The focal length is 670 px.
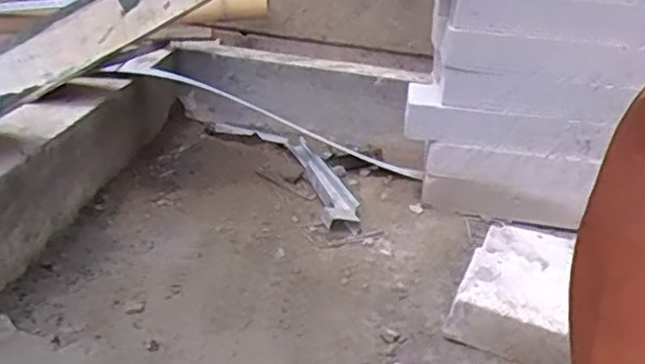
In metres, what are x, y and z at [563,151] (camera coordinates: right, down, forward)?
(0.603, -0.077, 1.679)

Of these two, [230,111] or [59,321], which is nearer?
[59,321]

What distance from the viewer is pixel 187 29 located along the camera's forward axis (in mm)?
2017

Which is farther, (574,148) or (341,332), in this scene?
(574,148)

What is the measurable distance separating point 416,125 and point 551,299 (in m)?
0.640

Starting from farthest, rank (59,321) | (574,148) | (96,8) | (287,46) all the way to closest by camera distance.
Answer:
(287,46), (574,148), (96,8), (59,321)

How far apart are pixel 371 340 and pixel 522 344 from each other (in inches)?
10.35

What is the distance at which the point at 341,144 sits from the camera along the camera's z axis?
79.26 inches

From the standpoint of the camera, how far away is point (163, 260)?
138.8cm

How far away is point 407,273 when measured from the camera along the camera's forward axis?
1452 millimetres

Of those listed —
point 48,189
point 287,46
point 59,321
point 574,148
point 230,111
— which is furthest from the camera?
point 287,46

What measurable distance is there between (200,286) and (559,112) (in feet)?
3.176

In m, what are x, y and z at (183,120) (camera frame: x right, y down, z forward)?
(-0.404, -0.179, 1.954)

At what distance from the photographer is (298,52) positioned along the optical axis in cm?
225.4

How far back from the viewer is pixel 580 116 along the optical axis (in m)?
1.650

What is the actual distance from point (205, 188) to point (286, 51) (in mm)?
759

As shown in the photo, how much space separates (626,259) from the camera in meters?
0.298

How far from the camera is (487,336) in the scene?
1184mm

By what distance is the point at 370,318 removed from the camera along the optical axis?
127.4cm

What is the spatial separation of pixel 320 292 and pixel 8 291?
57.1cm

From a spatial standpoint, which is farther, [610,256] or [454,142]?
[454,142]

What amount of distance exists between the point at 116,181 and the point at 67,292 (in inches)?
18.22

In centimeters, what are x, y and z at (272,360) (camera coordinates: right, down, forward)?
(-8.0, 28.5, 107.3)
